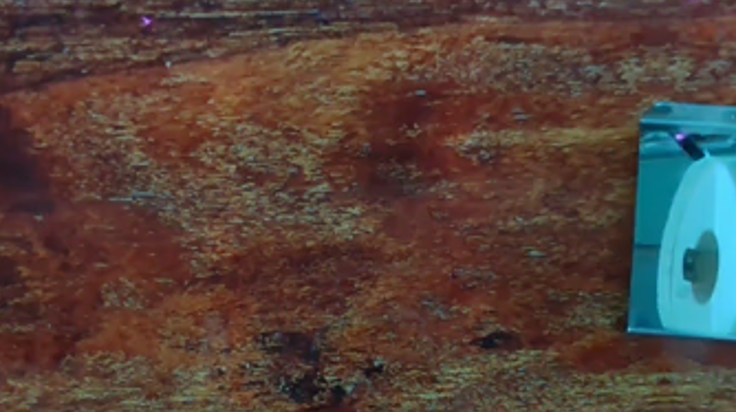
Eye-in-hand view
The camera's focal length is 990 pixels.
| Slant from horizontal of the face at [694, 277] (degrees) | 3 |
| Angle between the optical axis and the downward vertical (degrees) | 4 |
